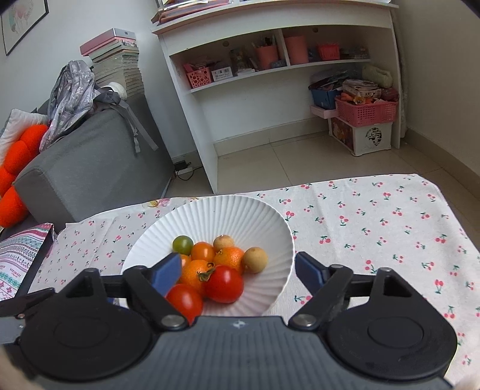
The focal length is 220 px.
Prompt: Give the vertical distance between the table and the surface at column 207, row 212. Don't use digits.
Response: Three centimetres.

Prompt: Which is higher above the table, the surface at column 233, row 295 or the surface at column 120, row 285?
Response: The surface at column 120, row 285.

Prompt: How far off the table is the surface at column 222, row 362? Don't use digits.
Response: Sixteen centimetres.

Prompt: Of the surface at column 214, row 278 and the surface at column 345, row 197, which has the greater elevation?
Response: The surface at column 214, row 278.

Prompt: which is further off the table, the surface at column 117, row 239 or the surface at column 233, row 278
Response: The surface at column 233, row 278.

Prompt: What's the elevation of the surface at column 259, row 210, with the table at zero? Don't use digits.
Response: Three centimetres.

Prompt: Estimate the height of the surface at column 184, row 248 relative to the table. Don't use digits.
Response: Three centimetres.

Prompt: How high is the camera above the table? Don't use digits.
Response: Twenty-one centimetres.

